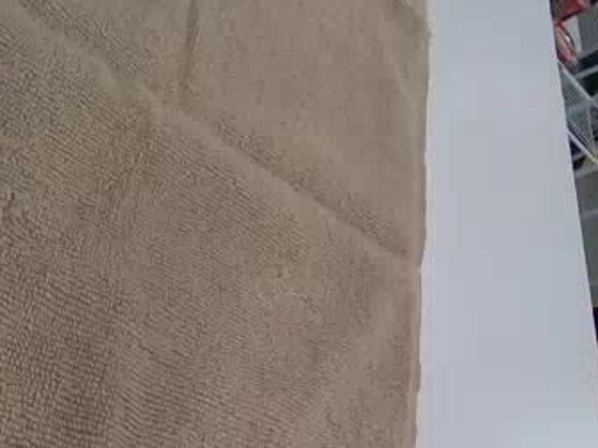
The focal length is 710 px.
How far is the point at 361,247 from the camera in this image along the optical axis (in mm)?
335

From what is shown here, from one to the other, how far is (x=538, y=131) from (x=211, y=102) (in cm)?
34.7

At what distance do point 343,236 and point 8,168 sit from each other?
0.158 metres

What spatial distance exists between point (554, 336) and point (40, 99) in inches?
13.93

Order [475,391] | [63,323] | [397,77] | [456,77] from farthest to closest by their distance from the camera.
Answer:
1. [456,77]
2. [397,77]
3. [475,391]
4. [63,323]

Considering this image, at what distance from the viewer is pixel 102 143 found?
25.0 cm

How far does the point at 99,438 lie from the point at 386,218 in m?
0.196

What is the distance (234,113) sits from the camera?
12.11 inches

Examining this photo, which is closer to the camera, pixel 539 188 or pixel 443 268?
pixel 443 268

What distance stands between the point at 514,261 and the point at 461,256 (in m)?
0.065

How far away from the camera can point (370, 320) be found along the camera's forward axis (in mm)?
318

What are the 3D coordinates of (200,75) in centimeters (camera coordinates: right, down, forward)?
(-4.2, -6.2, 30.0)

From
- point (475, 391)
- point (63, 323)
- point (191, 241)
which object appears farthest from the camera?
point (475, 391)

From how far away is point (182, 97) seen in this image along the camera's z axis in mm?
288

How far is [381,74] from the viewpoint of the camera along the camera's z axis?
16.17 inches

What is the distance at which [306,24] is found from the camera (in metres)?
0.374

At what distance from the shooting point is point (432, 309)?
0.367 m

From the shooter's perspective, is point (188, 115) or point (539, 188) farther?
point (539, 188)

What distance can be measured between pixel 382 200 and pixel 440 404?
10.6 centimetres

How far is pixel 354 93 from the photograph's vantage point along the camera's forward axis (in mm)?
382

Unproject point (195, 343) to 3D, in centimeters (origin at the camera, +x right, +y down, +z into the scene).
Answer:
(-3.7, 4.3, 24.7)

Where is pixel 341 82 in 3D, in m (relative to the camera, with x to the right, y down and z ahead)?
(0.022, -0.074, 0.378)

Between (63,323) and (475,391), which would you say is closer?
(63,323)
